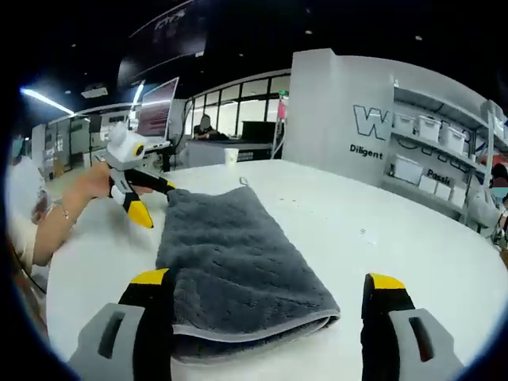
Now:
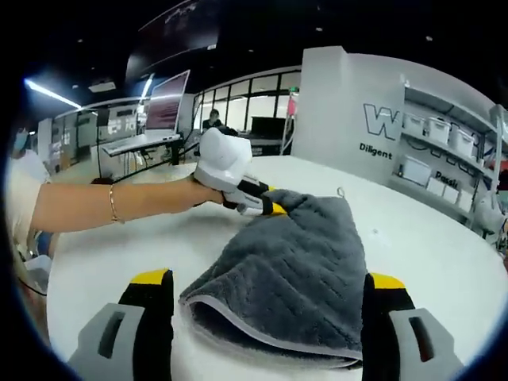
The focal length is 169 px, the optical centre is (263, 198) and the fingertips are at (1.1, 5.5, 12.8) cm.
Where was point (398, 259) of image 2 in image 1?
[386, 257]
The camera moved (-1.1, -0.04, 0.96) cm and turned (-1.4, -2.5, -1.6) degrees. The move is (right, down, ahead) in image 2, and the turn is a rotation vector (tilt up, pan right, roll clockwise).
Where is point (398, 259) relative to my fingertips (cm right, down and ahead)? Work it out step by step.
Match in image 1: (386, 257)
Lens distortion: too large to triangulate
Depth ≈ 22.6 cm
Right of the camera ≈ 25.4 cm
Down from the camera ≈ 11.5 cm
From the fingertips = (right, down, depth) - fingertips = (25.4, 11.5, 22.6) - (1.1, 5.5, 12.8) = (24.3, 6.0, 9.8) cm
Would the fingertips close on that exact spot? no
